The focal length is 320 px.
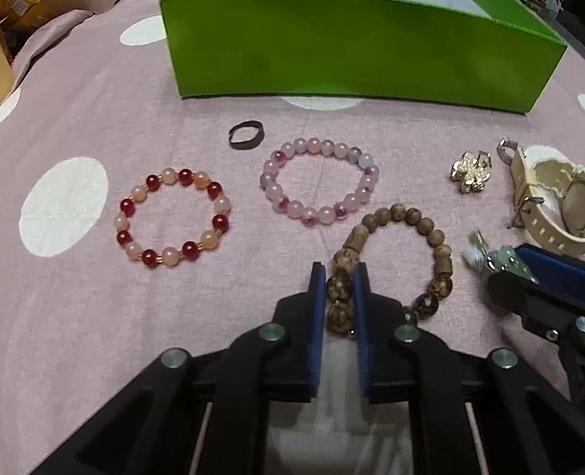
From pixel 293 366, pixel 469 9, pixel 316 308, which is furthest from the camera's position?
pixel 469 9

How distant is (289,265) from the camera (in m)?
0.142

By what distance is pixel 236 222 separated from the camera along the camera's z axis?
0.152 meters

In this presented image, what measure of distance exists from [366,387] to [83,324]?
12.9 cm

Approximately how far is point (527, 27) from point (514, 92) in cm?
7.1

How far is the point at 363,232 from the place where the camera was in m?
0.144

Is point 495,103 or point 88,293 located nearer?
point 88,293

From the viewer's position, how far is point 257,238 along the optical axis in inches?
5.82

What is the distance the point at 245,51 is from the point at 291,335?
0.157 metres

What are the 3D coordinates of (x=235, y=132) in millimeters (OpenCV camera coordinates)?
(-35, -60, 178)

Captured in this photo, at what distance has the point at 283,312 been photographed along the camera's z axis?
97 millimetres

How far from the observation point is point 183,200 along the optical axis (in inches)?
6.16

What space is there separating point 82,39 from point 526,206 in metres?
0.436

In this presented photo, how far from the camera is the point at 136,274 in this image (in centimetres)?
13.8

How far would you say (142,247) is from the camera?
145mm

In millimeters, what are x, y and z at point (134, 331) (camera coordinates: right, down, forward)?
(-71, 43, 125)

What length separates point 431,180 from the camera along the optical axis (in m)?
0.165

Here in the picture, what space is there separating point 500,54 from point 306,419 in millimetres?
234

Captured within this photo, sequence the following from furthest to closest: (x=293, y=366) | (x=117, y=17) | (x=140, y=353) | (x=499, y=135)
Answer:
1. (x=117, y=17)
2. (x=499, y=135)
3. (x=140, y=353)
4. (x=293, y=366)

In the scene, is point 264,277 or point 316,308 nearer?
point 316,308

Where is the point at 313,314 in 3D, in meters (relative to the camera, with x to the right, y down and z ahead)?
(0.006, 0.023, 0.094)

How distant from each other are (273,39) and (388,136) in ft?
0.298
